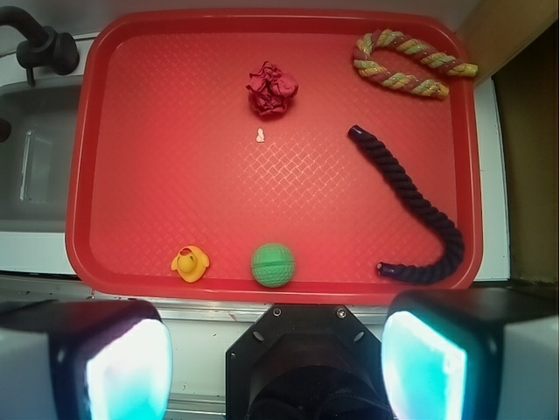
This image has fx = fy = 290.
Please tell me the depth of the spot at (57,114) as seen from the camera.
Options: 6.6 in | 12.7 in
12.7 in
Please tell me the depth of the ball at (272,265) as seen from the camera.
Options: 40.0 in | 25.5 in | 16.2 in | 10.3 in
10.3 in
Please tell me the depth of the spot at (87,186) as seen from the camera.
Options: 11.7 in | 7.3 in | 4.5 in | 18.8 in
11.7 in
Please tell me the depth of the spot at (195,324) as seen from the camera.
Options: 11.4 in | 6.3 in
11.4 in
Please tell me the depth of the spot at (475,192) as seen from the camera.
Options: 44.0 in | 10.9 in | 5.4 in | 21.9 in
10.9 in
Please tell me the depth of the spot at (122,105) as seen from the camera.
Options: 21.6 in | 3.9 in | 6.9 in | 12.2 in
12.2 in
